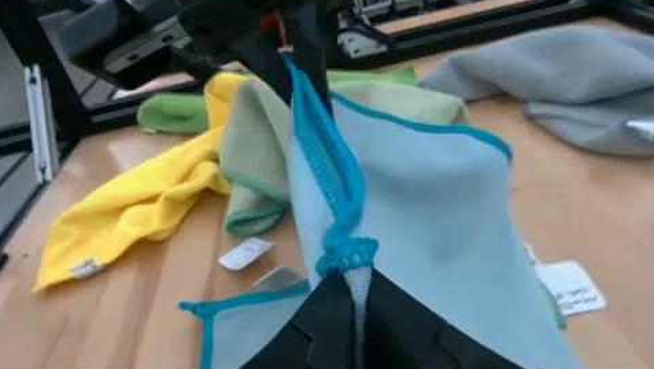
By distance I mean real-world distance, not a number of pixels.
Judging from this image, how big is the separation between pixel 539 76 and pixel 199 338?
0.381 meters

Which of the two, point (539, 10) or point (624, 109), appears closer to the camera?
point (624, 109)

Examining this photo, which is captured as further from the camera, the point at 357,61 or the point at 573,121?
the point at 357,61

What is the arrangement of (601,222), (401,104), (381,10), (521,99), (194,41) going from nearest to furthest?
(194,41) < (601,222) < (401,104) < (521,99) < (381,10)

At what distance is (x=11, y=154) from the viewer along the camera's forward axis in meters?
0.615

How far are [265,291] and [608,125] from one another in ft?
1.014

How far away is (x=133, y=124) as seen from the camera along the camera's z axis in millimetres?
615

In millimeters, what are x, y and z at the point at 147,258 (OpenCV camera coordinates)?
(-152, 63, 365)

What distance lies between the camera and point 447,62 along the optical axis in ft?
1.541

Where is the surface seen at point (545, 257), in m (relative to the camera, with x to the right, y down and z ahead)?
(0.141, 0.048, 0.292)

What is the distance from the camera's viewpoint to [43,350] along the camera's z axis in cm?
30.1

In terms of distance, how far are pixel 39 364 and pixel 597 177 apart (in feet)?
1.408

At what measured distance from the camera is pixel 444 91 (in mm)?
472

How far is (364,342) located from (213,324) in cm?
23.1

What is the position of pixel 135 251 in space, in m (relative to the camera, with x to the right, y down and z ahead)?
(-0.167, 0.059, 0.376)

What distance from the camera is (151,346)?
0.287 meters

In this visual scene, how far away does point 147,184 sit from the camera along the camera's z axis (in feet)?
1.410

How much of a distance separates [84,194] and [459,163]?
0.423 meters

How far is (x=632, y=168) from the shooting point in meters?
0.349

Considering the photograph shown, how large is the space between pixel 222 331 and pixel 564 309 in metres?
0.209

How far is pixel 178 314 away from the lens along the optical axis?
1.007ft

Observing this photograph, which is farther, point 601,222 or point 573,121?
point 573,121

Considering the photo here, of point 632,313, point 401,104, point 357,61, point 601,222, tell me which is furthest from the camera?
point 357,61
